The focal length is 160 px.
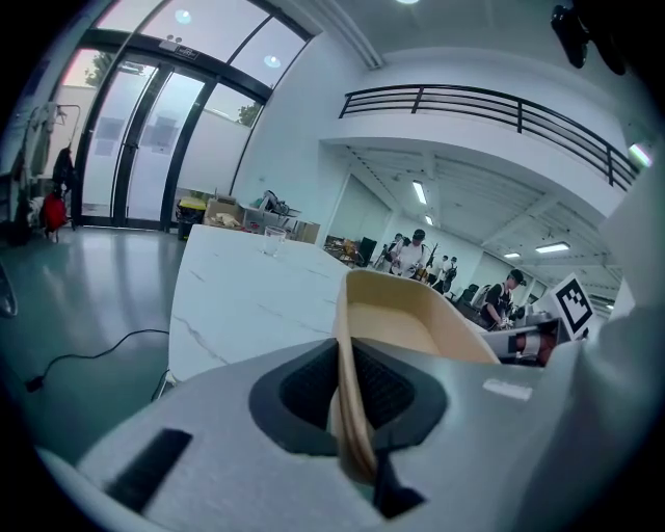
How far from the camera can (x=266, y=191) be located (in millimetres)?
2029

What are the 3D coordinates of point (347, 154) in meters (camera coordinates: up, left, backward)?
(2.603, -0.290, -3.241)

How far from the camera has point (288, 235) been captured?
2.610m

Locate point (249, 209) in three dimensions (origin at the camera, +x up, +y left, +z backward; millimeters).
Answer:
(750, 1152, -1906)

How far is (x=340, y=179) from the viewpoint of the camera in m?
3.541

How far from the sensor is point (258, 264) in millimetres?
461

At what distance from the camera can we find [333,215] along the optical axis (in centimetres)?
388.3

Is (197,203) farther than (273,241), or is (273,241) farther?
(197,203)

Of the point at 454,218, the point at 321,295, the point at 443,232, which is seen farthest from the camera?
the point at 443,232

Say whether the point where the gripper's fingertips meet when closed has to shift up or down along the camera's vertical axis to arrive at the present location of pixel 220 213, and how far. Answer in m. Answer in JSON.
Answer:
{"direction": "up", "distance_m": 0.713}

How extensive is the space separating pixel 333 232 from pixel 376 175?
6.959ft

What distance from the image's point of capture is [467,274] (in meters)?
4.781

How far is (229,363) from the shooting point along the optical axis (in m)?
0.162

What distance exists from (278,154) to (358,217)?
311.5 cm

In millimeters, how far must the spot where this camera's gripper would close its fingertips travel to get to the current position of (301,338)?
183

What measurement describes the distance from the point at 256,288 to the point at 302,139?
3237 mm

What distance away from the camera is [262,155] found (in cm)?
215.5

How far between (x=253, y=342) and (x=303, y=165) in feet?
10.837

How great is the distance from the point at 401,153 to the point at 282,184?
2.324m

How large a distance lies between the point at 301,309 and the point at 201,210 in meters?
2.489

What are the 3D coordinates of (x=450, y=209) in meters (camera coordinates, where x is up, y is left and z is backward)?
(1.627, -3.375, -3.860)

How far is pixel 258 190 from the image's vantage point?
94.29 inches

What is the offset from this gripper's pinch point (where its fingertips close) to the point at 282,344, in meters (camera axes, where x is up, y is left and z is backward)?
(-0.076, 0.094, -0.122)

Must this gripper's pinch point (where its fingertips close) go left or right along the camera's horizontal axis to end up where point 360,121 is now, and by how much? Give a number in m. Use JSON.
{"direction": "right", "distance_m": 0.416}

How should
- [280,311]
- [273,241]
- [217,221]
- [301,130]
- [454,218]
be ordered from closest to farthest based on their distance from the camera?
[280,311], [273,241], [217,221], [301,130], [454,218]

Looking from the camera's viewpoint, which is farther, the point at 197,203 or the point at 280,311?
the point at 197,203

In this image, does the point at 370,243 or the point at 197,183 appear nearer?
the point at 197,183
